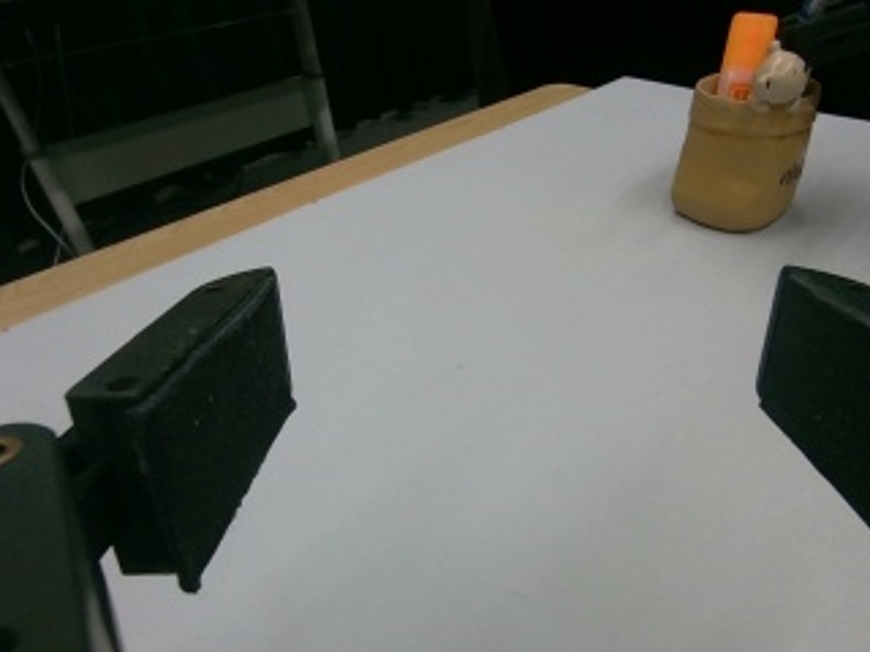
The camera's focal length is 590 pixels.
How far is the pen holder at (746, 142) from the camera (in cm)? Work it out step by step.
Real size ≈ 7.0 cm
Edge pixels: (687, 135), (803, 163)
Size in pixels = √((803 - 687)² + (163 - 135)²) = 119 px
Distance = focal length · real size / size in pixels = 590 · 7.0 / 119 = 34.7 cm
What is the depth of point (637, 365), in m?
0.276
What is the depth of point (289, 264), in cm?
36.5
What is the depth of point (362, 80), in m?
2.376
